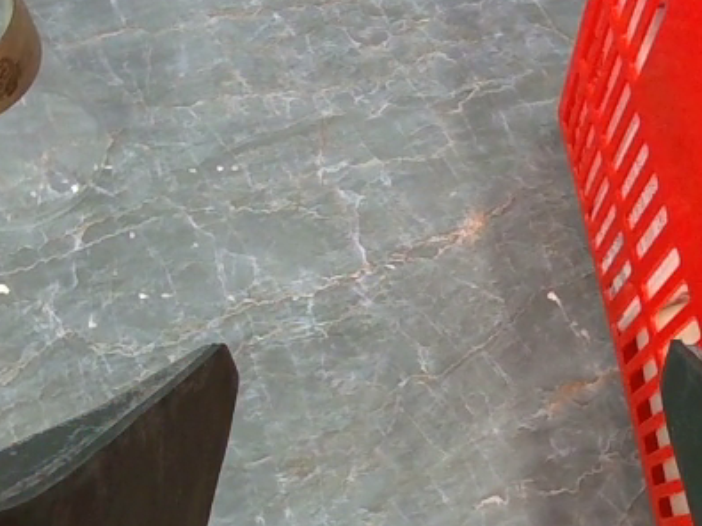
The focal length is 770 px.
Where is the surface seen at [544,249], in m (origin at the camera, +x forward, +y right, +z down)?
(0.400, 0.104, -0.007)

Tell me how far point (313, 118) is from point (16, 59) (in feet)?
0.499

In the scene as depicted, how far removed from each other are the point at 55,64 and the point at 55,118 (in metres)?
0.034

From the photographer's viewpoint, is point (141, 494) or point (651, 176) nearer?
point (141, 494)

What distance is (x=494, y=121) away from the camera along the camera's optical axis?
43.0cm

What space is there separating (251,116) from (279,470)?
188mm

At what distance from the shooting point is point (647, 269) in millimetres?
310

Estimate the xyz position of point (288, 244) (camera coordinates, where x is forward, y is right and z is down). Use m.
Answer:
(0.396, -0.030, -0.009)

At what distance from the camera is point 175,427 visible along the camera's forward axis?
12.3 cm

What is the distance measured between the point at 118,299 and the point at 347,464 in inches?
5.28

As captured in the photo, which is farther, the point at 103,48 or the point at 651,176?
the point at 103,48

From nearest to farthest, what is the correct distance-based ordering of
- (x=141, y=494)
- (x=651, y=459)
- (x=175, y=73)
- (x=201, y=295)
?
(x=141, y=494) < (x=651, y=459) < (x=201, y=295) < (x=175, y=73)

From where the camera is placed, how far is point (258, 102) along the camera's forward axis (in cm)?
42.8

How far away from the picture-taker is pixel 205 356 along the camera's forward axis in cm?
14.1

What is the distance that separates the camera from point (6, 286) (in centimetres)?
38.1

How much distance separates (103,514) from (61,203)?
325 millimetres

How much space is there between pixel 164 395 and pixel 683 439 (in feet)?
0.289

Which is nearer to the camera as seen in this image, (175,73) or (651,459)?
(651,459)

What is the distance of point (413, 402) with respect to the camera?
36.5 cm

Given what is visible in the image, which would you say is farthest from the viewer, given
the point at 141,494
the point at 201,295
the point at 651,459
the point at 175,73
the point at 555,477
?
the point at 175,73

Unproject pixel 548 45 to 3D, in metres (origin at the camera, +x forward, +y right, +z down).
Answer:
(0.454, 0.120, -0.132)

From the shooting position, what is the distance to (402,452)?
0.356 meters

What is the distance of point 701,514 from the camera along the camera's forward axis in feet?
0.397
